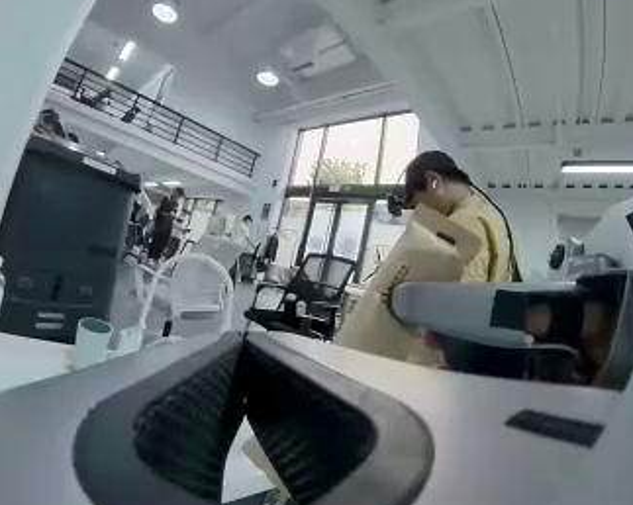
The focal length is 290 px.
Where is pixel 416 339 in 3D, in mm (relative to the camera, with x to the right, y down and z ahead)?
(64, 56, 195)

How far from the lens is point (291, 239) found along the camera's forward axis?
6.79 m

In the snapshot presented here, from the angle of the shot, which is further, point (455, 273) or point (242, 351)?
point (455, 273)

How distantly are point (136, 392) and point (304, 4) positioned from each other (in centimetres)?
541.2

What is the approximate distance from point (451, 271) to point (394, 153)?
5903 mm

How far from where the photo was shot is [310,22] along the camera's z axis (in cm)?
417.1

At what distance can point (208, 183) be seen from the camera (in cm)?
652.0

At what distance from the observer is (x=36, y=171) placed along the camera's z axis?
62.3cm

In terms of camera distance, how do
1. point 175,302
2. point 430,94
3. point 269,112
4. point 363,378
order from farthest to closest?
point 269,112 > point 430,94 > point 175,302 > point 363,378

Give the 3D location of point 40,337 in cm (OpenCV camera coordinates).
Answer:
(-89.1, 34.3, 73.6)

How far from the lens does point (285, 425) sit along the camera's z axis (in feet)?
0.32

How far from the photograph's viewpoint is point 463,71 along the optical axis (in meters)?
2.09

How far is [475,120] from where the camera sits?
2.78m

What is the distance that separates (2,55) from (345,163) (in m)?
6.26

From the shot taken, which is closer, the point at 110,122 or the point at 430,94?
the point at 430,94

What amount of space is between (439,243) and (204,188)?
23.214 feet

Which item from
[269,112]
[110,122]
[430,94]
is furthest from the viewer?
[269,112]

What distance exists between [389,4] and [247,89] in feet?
18.78

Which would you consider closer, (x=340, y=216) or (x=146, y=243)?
(x=146, y=243)

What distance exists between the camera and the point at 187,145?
5883mm

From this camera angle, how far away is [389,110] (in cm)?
573.5

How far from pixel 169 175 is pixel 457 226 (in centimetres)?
677.6

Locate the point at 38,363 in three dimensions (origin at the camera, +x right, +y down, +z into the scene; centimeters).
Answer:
(-57.3, 27.9, 46.6)
